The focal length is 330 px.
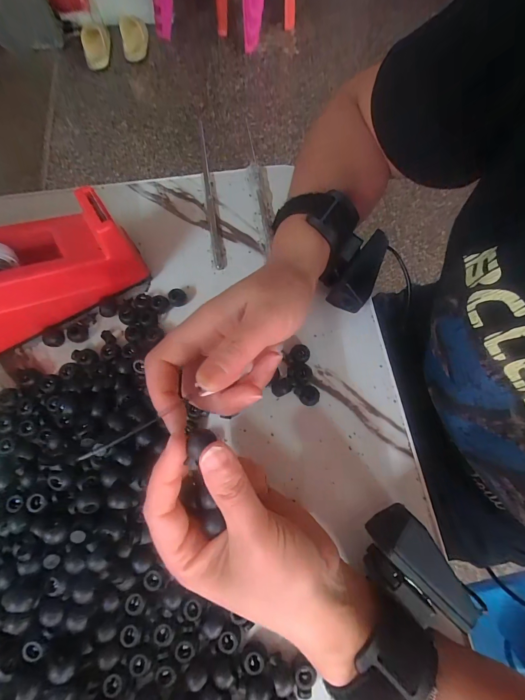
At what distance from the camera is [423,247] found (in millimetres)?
1161

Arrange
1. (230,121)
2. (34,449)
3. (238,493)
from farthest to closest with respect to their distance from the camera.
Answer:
(230,121), (34,449), (238,493)

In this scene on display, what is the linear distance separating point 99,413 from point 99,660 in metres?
0.148

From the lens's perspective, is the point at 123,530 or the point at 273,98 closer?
the point at 123,530

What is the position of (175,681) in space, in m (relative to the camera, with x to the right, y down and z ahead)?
(-0.053, 0.199, 0.200)

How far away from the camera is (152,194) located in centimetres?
32.9

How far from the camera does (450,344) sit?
0.238 metres

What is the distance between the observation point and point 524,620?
462 millimetres

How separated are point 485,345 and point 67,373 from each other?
30.0cm

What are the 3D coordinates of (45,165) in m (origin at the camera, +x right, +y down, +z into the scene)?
(-0.759, -0.647, 1.163)

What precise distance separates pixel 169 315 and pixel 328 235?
0.479 ft

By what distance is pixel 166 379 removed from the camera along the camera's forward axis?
0.582ft

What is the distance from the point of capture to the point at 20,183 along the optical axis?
1.157 metres

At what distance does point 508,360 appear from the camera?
209 mm

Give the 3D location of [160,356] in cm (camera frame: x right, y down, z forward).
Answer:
(-5.4, 0.3, 17.8)

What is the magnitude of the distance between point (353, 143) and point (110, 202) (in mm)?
231

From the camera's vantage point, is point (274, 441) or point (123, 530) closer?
point (123, 530)

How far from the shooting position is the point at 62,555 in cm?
20.7

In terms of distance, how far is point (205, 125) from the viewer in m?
1.303

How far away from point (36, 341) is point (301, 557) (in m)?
0.260

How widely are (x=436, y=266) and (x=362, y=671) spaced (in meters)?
1.201

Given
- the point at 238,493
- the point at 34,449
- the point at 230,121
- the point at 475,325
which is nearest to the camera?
the point at 238,493
